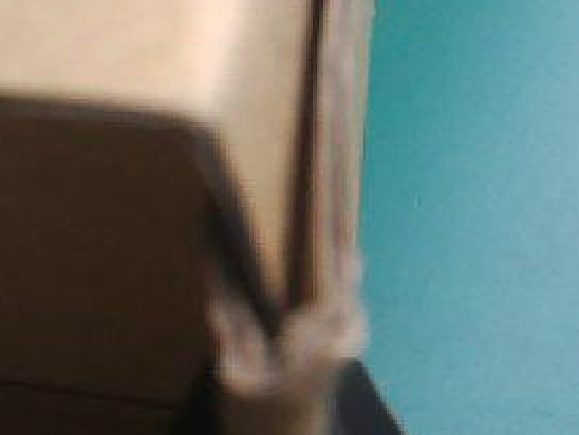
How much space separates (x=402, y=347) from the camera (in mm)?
250

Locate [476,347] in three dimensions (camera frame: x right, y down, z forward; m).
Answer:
(0.044, 0.031, 0.250)

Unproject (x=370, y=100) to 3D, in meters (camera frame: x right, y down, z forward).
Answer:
(0.023, -0.033, 0.292)

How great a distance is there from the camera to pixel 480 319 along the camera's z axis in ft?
0.83

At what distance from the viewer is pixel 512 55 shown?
0.30m

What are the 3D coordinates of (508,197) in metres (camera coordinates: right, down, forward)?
(0.057, -0.005, 0.274)

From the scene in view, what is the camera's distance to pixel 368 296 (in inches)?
10.13

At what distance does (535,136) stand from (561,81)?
0.073 feet

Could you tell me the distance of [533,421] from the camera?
0.24 m

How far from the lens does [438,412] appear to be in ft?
0.79

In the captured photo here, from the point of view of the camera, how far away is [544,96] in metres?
0.29

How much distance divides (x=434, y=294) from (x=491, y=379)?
0.03 m

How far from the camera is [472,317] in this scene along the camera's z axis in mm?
254

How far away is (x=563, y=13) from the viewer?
1.020ft
